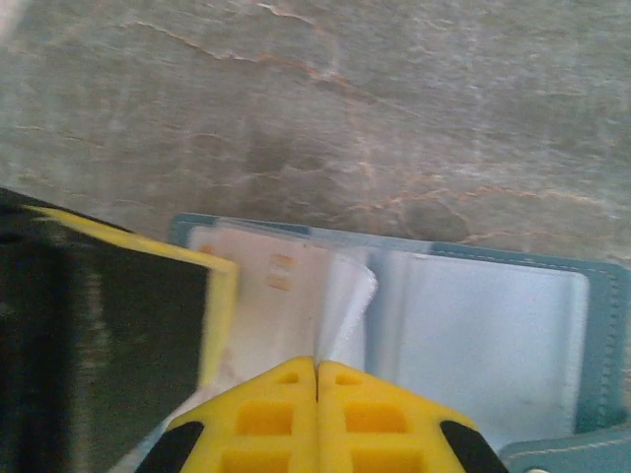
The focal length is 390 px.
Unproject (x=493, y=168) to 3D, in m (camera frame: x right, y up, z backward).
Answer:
(0.058, 0.021, -0.127)

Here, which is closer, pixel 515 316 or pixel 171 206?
pixel 515 316

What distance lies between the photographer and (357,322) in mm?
131

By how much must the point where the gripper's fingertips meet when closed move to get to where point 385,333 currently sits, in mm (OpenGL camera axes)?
(22, 1, -37)

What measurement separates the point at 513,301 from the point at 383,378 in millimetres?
50

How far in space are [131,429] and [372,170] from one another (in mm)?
104

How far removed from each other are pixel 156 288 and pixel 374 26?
0.115 metres

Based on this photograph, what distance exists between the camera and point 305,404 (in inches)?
2.73

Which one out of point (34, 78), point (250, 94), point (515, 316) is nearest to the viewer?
point (515, 316)

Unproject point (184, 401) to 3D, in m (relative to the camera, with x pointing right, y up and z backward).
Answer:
(-0.036, -0.045, -0.103)

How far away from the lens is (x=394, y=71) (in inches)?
5.32

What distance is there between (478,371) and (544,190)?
0.206ft

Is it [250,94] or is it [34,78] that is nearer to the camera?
[250,94]

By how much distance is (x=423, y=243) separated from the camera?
5.19 inches

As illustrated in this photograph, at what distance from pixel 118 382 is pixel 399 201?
98 millimetres

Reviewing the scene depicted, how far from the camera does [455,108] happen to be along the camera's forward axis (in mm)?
130

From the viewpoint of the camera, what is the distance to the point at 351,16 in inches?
5.47

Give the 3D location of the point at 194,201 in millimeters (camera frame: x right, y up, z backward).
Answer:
(-50, 13, -154)

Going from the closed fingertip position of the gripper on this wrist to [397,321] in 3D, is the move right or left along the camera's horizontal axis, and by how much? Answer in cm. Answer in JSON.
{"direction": "right", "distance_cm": 2.6}

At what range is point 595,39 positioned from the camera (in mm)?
120

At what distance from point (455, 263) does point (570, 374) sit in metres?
0.049

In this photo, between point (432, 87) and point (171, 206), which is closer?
point (432, 87)

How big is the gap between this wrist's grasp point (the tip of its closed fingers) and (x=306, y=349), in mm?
38

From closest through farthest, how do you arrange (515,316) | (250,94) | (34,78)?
(515,316) < (250,94) < (34,78)

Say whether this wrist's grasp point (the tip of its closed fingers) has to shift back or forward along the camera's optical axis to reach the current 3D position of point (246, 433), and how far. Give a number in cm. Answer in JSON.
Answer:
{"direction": "back", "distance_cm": 2.1}

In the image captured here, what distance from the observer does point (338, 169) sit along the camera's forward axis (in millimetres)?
140

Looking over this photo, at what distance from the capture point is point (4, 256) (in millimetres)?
64
